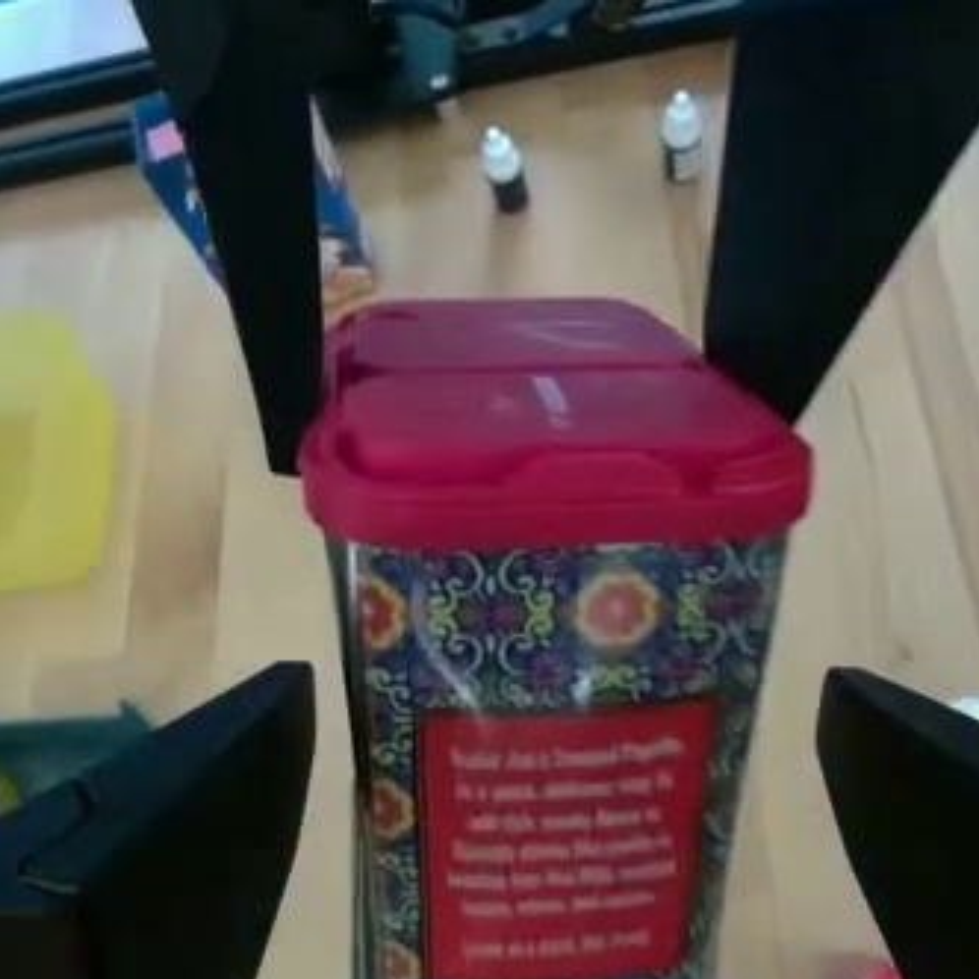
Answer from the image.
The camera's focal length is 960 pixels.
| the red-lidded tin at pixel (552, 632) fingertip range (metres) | 0.026 |
